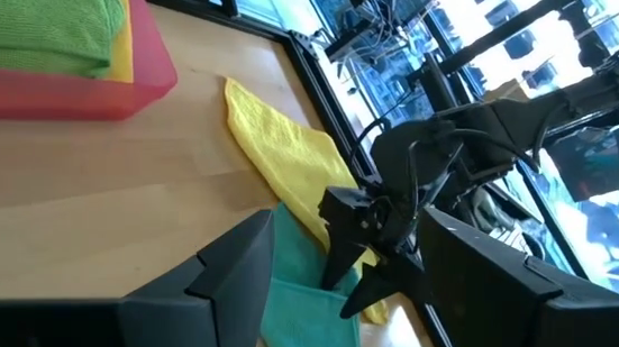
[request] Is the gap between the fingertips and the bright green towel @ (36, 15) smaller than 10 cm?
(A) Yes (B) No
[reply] (B)
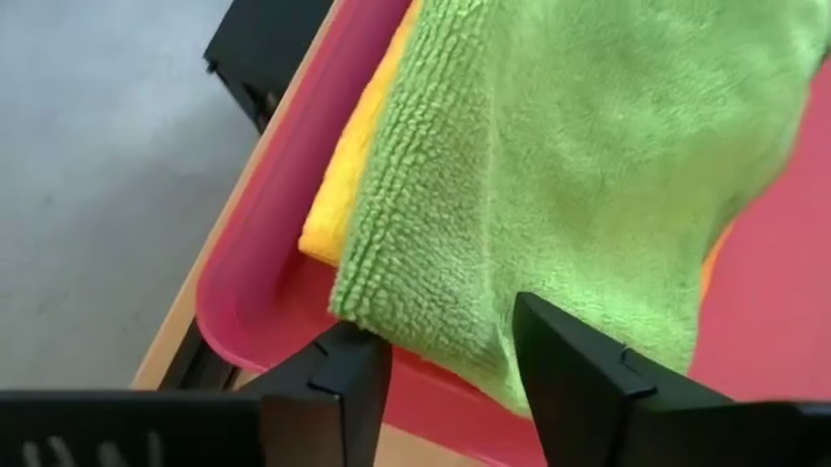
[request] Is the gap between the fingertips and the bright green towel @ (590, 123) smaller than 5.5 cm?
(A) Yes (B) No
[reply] (B)
